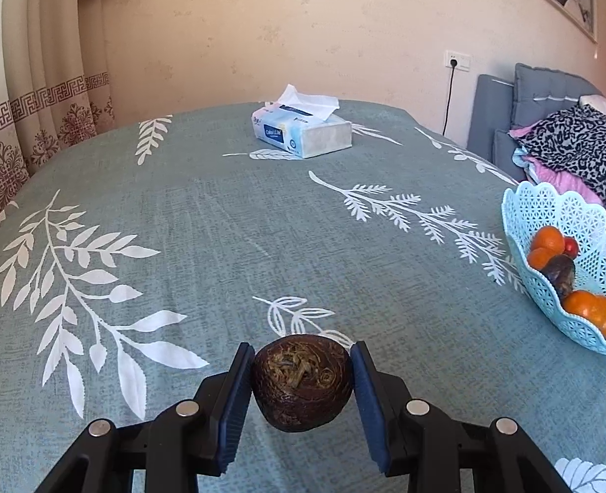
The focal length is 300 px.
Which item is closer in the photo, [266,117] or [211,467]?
[211,467]

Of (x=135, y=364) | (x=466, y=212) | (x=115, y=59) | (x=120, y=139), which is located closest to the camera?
(x=135, y=364)

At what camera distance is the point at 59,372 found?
0.142 meters

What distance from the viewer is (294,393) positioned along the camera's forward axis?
0.312 feet

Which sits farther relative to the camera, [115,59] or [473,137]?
[473,137]

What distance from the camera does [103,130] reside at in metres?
0.878

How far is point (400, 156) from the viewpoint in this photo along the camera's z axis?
1.348ft

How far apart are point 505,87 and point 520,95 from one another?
0.098 m

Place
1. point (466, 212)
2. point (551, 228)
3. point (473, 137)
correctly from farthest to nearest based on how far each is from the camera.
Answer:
point (473, 137) > point (466, 212) > point (551, 228)

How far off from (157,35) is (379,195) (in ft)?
3.514

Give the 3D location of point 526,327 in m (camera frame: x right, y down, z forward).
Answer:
(0.172, 0.057, 0.180)

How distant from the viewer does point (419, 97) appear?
125.7cm

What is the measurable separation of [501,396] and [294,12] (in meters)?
1.270

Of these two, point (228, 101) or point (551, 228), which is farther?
point (228, 101)

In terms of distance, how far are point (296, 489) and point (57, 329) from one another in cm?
20.2

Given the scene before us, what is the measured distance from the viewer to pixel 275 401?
0.096m

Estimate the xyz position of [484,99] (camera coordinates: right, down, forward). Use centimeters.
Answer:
(95.0, -80.3, 126.4)

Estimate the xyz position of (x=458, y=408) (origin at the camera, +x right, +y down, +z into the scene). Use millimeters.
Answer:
(87, 88, 136)

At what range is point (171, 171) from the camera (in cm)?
36.1

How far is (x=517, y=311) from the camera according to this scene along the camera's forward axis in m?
0.193

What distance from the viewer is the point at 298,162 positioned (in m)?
0.375

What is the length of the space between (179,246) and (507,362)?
27.1cm

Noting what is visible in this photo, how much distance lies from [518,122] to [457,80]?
40.5cm
